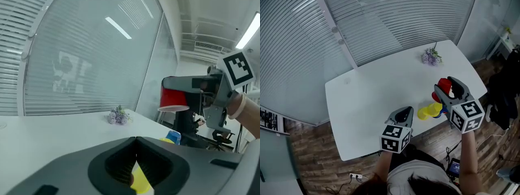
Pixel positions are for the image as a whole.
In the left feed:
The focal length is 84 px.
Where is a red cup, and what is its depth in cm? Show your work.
Pixel: (175, 95)
Edge pixels: (160, 98), (187, 101)
Size in pixels = √((187 - 160)² + (101 - 98)²) = 27 px
Physical size ≈ 5.6 cm
Depth = focal length · physical size / size in pixels = 84 · 5.6 / 27 = 17.4 cm
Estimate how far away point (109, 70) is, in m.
0.613
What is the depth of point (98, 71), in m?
0.542
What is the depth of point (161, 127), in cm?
68.2
